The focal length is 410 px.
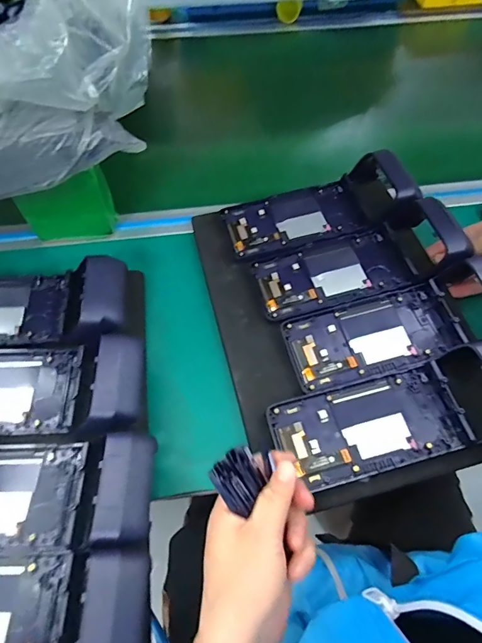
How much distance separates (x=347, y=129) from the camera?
3.066ft

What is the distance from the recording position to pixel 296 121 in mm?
985

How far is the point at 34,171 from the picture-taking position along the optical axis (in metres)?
0.36

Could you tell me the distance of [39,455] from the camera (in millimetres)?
353

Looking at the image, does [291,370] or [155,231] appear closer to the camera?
[291,370]

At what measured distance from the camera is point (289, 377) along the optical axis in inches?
15.43

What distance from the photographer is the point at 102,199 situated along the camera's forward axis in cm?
44.2

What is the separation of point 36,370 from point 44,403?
0.04 meters

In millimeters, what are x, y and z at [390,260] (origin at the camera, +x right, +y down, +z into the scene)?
(163, -66, 444)

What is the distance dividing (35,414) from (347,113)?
2.905 ft

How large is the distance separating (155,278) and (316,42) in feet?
2.35

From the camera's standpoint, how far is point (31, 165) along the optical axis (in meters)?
0.35

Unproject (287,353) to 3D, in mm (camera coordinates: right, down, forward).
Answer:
(46, 32, 401)

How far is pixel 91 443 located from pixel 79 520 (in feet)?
0.20

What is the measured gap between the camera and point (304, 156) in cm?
103.1

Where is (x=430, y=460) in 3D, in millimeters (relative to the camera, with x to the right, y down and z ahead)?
(164, 120, 352)

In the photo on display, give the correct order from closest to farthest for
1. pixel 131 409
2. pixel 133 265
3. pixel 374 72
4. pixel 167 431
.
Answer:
pixel 131 409 < pixel 167 431 < pixel 133 265 < pixel 374 72

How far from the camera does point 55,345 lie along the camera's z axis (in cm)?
39.8

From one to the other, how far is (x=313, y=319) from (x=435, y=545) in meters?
0.41

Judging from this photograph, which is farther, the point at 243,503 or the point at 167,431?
the point at 167,431

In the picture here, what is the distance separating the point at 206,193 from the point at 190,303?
0.74 metres

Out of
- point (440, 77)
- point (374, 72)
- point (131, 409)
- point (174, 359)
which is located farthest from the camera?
point (374, 72)

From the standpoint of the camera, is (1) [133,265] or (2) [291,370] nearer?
(2) [291,370]
